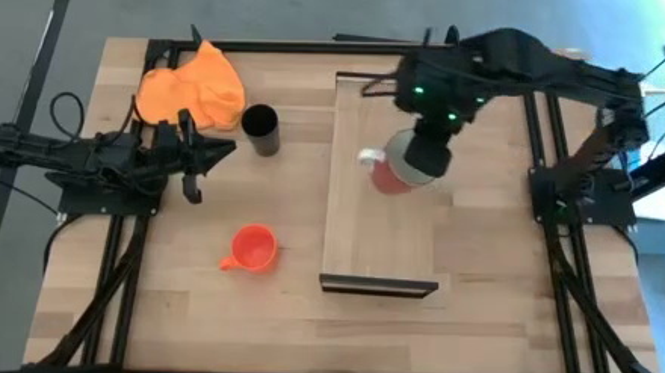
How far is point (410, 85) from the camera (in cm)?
61.3
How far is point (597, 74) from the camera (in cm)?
61.0
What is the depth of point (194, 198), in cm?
83.6
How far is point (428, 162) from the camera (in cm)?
68.1
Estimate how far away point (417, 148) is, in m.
0.68
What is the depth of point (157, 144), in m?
0.87
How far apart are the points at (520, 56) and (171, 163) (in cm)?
60.0
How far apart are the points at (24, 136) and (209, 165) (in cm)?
34.2
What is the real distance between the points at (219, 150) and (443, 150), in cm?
41.3
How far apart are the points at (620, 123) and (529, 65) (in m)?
0.19
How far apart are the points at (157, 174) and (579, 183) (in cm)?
77.2
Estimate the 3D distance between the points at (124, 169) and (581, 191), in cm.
82.3
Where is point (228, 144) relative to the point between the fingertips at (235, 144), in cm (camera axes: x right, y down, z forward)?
-1.1, 0.0, -0.2
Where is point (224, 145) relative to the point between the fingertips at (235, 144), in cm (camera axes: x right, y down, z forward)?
-2.0, 0.3, 0.1
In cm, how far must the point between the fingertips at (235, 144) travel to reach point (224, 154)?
2.7
